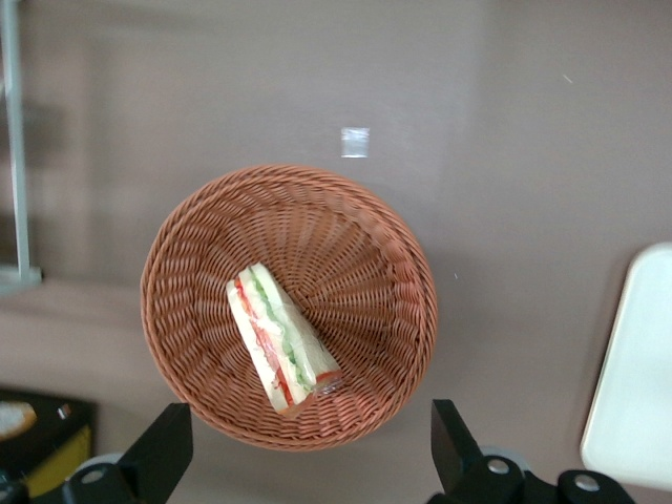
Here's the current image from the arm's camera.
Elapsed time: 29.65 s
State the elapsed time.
The elapsed time is 29.65 s.
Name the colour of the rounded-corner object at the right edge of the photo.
White
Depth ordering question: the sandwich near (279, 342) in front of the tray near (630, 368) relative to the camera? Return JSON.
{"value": true}
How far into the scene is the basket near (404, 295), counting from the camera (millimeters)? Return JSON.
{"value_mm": 416}
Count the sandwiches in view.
One
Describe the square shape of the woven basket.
The woven basket is actually round, not square.
